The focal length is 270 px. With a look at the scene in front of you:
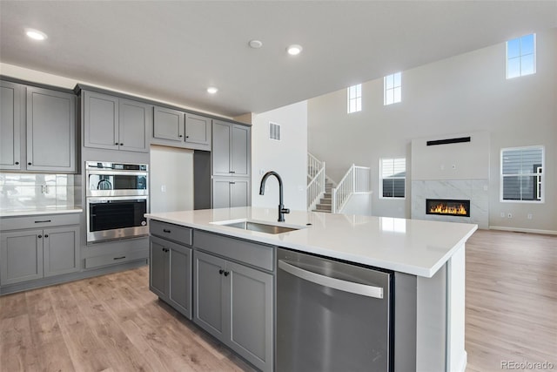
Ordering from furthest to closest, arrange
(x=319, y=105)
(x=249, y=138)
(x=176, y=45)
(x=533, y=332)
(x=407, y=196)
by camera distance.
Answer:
(x=319, y=105) → (x=407, y=196) → (x=249, y=138) → (x=176, y=45) → (x=533, y=332)

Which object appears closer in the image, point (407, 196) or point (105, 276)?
point (105, 276)

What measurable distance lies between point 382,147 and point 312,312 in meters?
8.57

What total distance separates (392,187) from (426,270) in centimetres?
865

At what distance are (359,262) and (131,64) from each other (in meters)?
3.37

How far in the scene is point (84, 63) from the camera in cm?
308

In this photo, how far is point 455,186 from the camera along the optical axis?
7461mm

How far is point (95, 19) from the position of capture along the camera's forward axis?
2.28m

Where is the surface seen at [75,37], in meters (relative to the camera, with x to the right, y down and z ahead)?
(-1.95, -1.42, 2.55)

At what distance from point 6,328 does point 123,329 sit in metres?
0.97

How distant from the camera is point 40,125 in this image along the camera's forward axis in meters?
3.13

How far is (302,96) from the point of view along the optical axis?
434 centimetres

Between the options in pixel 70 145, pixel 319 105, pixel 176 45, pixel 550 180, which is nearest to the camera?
pixel 176 45

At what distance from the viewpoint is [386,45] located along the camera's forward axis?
273 cm

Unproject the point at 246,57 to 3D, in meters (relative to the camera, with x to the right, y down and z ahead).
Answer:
(-0.36, -1.45, 2.98)

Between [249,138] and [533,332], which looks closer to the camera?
[533,332]

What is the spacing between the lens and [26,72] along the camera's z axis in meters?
3.24

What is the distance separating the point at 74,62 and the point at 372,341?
394 cm

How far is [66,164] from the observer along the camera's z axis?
330 cm

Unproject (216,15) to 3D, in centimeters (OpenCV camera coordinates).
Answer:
(-52, -144, 224)

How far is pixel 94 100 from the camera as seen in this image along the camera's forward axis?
3.31 metres

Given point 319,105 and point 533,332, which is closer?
point 533,332

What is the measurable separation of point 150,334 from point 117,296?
39.6 inches
